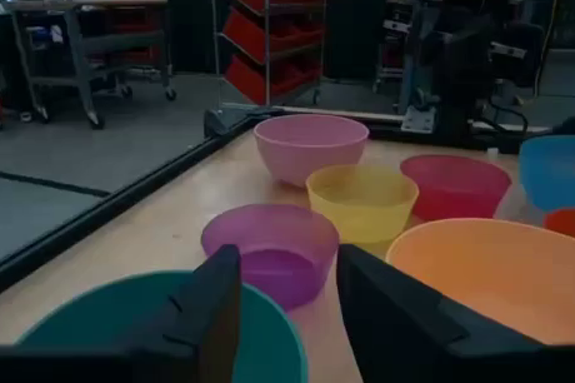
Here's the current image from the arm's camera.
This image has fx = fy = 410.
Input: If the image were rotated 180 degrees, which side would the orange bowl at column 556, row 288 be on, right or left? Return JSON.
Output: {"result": "left"}
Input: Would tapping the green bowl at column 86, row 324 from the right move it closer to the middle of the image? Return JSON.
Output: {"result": "no"}
